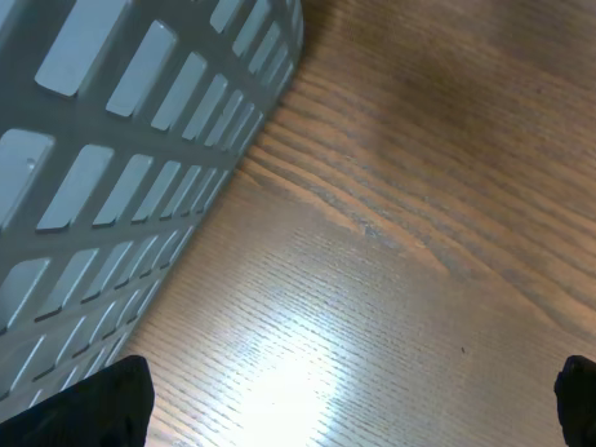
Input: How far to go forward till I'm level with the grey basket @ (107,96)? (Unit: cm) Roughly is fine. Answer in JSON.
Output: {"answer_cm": 4}
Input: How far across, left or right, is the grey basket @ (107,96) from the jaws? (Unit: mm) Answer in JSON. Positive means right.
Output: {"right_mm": -59}
